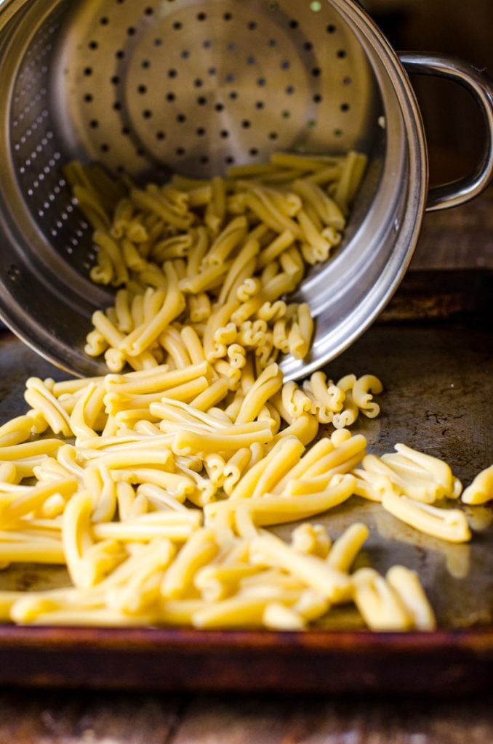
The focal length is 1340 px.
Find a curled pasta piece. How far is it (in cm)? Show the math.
Location: (429, 518)
Edge pixels: (382, 500), (470, 533)
Apparent span = sqrt((470 - 382)^2 + (533 - 500)^2) = 94 px
True span: about 4.6 cm
Distance = focal length * true span / apparent span = 1340 * 4.6 / 94 = 65.6 cm
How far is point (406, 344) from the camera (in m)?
0.859
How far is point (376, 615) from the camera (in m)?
0.579
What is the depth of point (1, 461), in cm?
73.5
